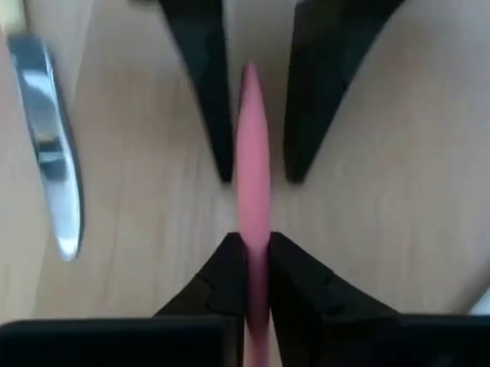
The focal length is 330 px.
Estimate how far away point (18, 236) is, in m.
0.129
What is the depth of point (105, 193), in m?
0.132
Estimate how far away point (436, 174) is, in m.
0.127
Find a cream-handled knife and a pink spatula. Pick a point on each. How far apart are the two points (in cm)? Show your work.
Cream-handled knife: at (49, 130), depth ≈ 13.7 cm
Pink spatula: at (253, 171), depth ≈ 10.3 cm
Gap in the image plane ≈ 8.3 cm
Depth gap = 13.7 - 10.3 = 3.4 cm
Straight-line distance = √(gap in the image plane² + depth gap²) = √(8.3² + 3.4²) = 9.0 cm
